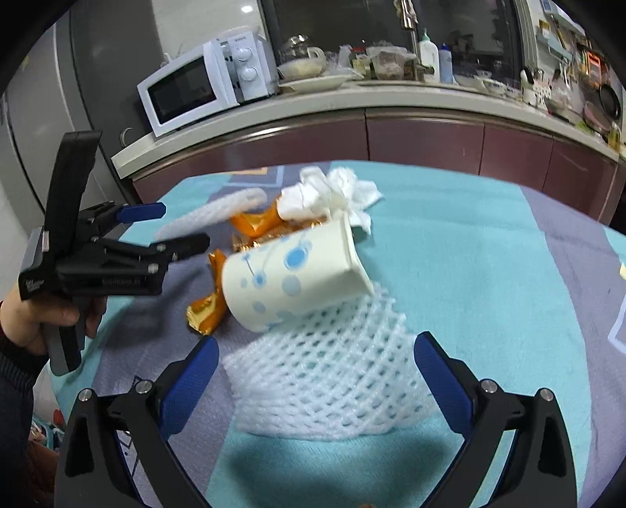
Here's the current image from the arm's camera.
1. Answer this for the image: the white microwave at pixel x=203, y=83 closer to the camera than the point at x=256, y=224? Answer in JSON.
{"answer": false}
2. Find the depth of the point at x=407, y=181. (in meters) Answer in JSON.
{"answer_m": 0.252}
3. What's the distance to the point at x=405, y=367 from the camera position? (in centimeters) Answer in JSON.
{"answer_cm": 11.8}
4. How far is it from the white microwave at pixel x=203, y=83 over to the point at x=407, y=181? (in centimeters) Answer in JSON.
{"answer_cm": 69.0}
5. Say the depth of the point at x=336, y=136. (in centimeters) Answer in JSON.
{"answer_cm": 51.0}
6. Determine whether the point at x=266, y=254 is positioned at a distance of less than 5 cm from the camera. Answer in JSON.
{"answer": false}
